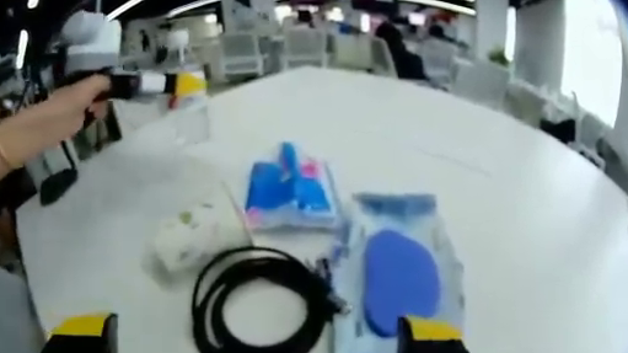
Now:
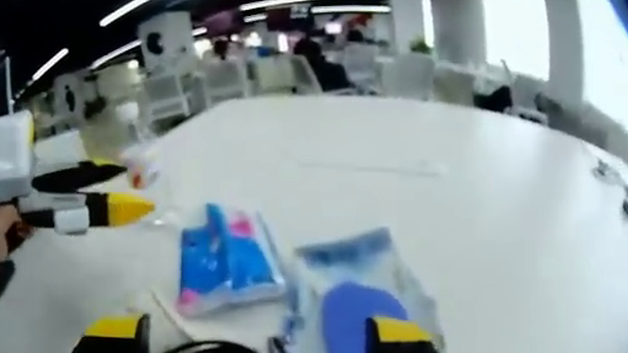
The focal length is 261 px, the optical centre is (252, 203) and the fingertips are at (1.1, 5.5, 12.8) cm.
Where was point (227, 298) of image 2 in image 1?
[287, 220]
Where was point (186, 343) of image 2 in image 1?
[245, 246]
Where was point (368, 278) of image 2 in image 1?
[410, 232]
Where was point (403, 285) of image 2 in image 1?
[439, 245]
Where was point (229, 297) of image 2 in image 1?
[289, 219]
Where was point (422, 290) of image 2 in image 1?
[454, 253]
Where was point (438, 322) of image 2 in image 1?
[462, 283]
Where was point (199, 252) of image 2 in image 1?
[268, 180]
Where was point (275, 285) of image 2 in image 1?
[331, 218]
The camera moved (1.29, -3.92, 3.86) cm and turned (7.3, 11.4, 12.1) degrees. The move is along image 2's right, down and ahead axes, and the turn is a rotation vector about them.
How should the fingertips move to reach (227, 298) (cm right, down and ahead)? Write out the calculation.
Match in image 1: (287, 220)
Lens distortion: too large to triangulate
Estimated depth ~ 21.7 cm
Right of the camera ~ -2.2 cm
Down from the camera ~ 8.3 cm
Offset = (right, down, depth) - fingertips = (-2.2, 8.3, 21.7) - (1.1, 5.5, 12.8) = (-3.3, 2.8, 8.9) cm
Would the fingertips close on that exact spot? no
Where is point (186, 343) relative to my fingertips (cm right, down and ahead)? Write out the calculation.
Match in image 1: (245, 246)
Lens distortion: too large to triangulate
Estimated depth ~ 18.1 cm
Right of the camera ~ -5.2 cm
Down from the camera ~ 11.1 cm
Offset = (right, down, depth) - fingertips = (-5.2, 11.1, 18.1) - (1.1, 5.5, 12.8) = (-6.3, 5.6, 5.3) cm
Would the fingertips close on that exact spot? no
